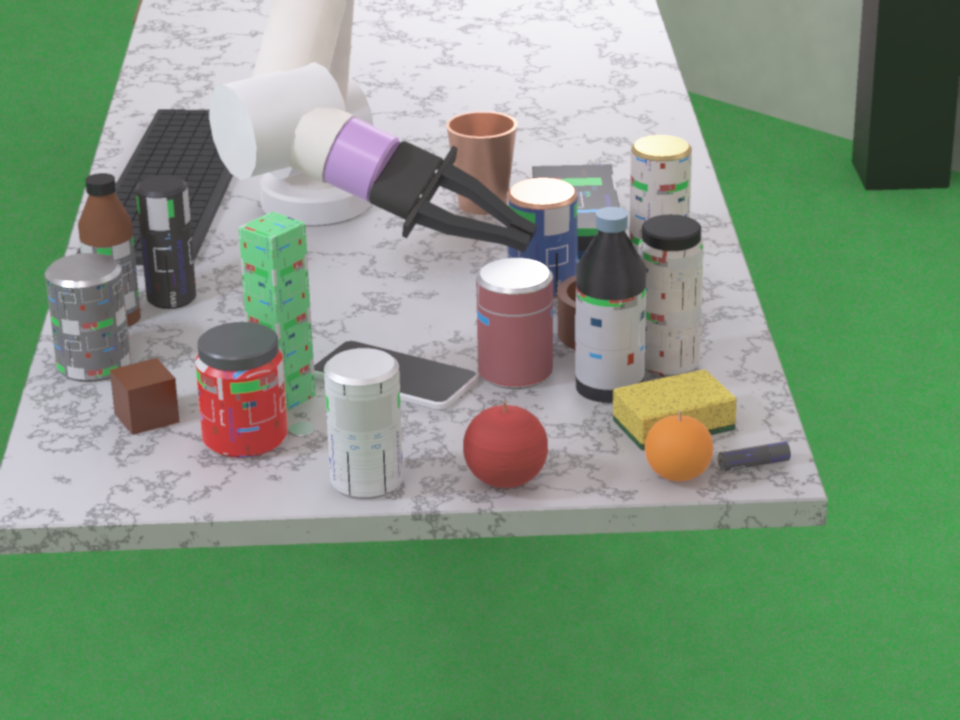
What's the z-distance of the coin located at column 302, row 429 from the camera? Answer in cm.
206 centimetres
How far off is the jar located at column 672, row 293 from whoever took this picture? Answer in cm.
209 centimetres
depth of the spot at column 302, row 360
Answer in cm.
209 centimetres
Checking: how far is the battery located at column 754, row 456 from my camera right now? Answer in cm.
198 centimetres
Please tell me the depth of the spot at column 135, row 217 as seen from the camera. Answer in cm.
246 centimetres
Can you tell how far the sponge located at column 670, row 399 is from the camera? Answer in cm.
203 centimetres
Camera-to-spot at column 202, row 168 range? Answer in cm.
259 centimetres
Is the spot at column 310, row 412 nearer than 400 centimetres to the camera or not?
yes
